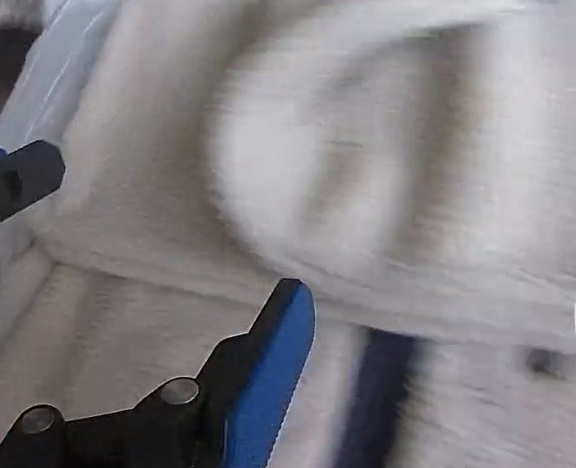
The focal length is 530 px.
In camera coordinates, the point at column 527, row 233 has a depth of 6.5 inches.
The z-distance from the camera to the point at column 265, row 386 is 3.7 inches.
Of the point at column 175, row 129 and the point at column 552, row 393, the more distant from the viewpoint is the point at column 175, row 129.
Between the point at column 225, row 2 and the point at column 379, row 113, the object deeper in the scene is the point at column 225, row 2.
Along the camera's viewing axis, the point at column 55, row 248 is 13.0 inches out.
